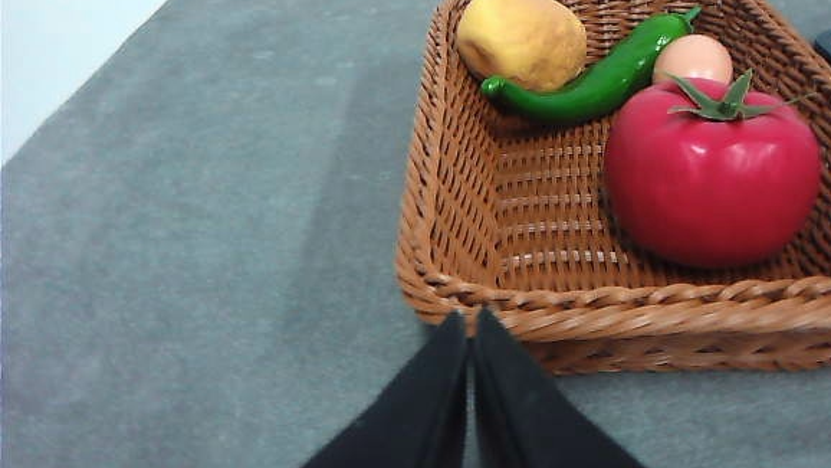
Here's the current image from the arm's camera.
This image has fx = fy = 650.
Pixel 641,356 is 0.019 metres above the tabletop.
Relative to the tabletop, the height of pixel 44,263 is 0.000 metres.
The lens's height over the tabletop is 0.209 metres.
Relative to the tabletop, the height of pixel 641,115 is 0.074 metres.
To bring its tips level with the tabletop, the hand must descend 0.116 metres.
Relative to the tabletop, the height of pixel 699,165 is 0.070 metres.
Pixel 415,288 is 0.060 metres above the tabletop.
